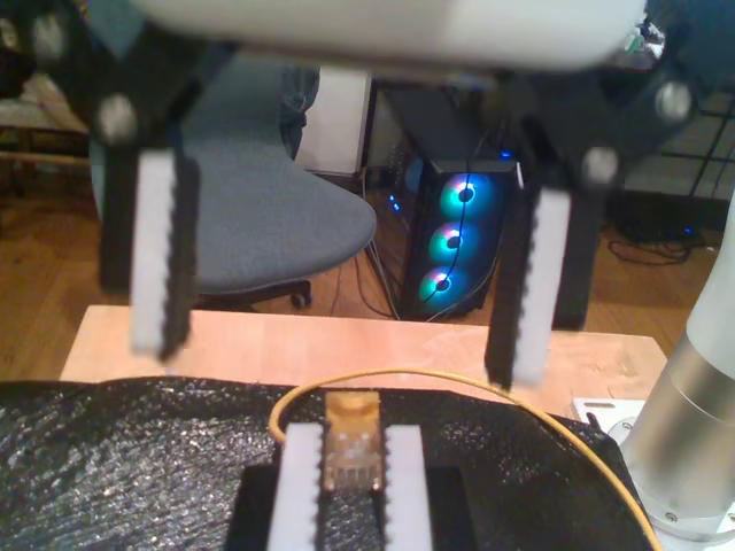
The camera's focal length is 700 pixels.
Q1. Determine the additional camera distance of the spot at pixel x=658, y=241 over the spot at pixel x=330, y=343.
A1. Roughly 1.90 metres.

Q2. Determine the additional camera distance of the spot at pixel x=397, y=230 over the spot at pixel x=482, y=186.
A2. Roughly 0.30 metres.

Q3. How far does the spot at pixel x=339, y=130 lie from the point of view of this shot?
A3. Roughly 2.30 metres.

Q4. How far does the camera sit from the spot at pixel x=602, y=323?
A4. Roughly 2.15 metres.

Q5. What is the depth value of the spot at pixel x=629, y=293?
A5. Roughly 2.30 metres.

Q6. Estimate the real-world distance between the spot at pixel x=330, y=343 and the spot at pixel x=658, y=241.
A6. Roughly 2.20 metres.

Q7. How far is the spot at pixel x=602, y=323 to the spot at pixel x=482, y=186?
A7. Roughly 0.71 metres.

